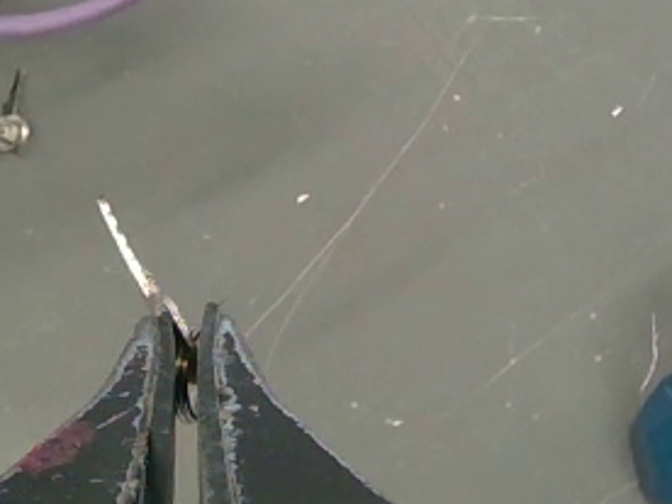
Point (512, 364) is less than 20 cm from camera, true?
No
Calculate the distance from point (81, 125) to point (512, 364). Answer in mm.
Around 231 mm, point to point.
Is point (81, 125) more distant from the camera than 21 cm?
Yes
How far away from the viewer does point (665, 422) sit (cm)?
About 41.7 cm.
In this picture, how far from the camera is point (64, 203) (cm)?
42.8 cm.
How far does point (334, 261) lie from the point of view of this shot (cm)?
Somewhere near 45.1 cm.
